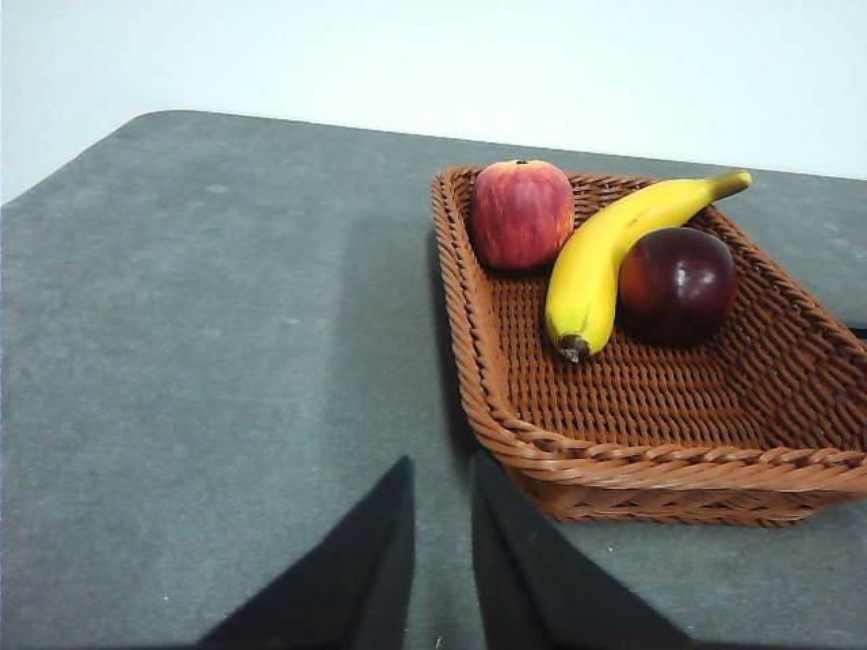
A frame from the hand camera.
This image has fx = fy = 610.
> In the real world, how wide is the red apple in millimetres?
66 mm
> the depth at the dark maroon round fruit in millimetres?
334 mm
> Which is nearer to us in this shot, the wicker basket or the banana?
the wicker basket
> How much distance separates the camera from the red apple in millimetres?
378 mm
